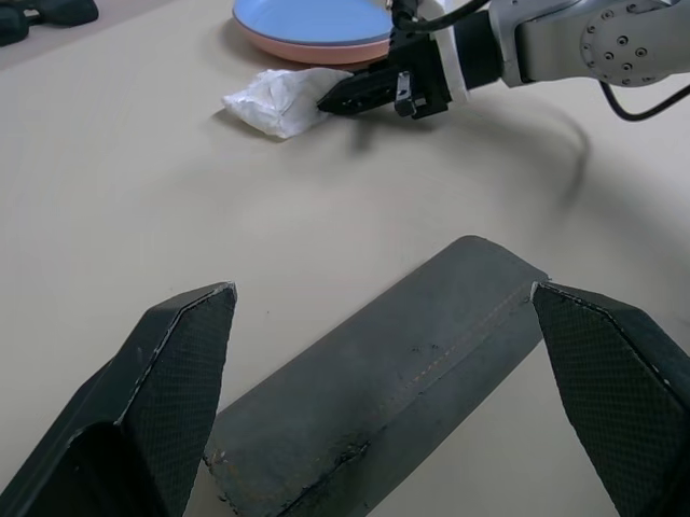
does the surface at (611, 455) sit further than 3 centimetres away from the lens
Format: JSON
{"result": true}

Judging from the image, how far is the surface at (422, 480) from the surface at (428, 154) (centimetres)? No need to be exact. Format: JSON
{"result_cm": 22}

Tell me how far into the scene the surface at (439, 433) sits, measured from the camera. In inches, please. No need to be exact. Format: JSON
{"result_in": 7}

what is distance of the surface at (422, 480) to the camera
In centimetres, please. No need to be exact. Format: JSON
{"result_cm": 17}

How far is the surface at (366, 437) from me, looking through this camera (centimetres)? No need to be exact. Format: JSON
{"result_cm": 15}

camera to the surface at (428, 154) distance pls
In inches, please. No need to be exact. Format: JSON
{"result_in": 12}

